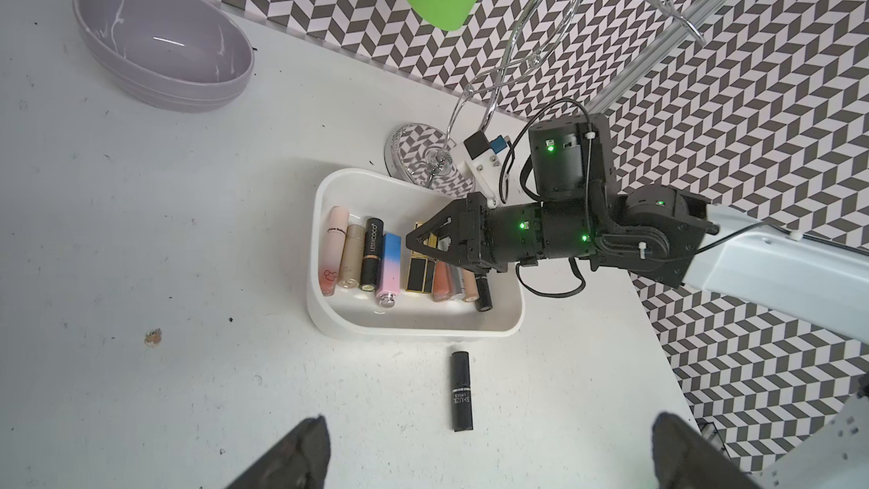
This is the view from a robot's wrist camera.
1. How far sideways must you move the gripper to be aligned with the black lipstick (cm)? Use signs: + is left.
1.4
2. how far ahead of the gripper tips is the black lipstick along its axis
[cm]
19.9
